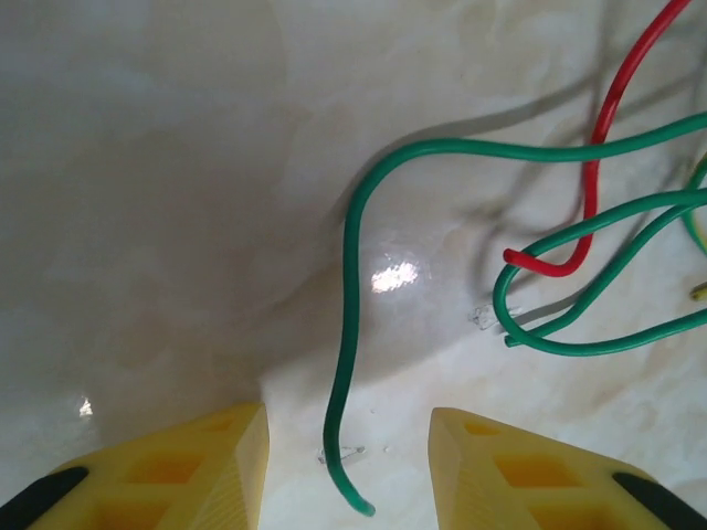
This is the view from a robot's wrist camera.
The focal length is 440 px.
The point at (686, 438) lies at roughly 173 millimetres from the camera.
The point at (698, 147) lies at roughly 117 millimetres from the camera.
The point at (211, 332) lies at roughly 86 millimetres from the camera.
